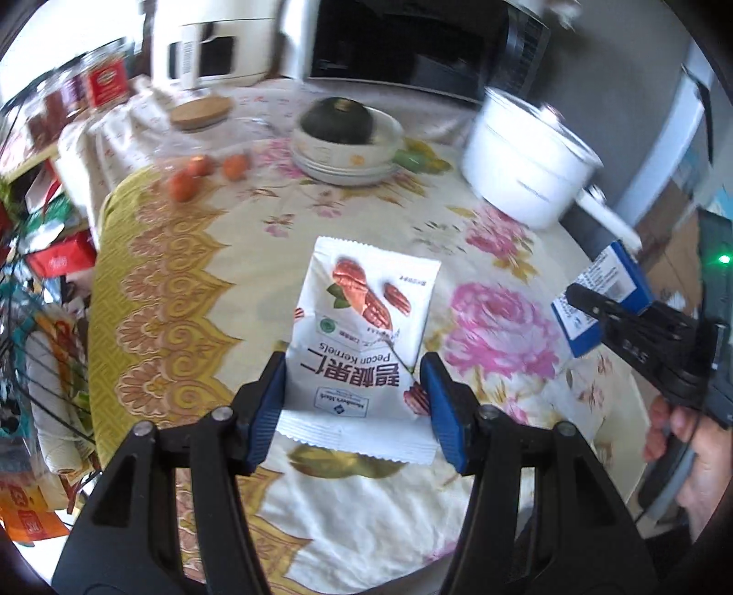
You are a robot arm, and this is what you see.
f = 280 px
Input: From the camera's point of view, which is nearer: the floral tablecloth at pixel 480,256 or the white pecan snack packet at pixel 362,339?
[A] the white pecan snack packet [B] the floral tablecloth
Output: A
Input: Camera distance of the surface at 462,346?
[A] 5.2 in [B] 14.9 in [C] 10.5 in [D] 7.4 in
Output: C
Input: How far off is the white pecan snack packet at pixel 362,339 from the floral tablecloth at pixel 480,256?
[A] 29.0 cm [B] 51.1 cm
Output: A
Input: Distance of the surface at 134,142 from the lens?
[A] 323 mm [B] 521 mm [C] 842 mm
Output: A
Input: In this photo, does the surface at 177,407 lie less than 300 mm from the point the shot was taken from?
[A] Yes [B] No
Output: A
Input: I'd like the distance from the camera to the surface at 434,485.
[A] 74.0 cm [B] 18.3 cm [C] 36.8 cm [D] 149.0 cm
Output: B
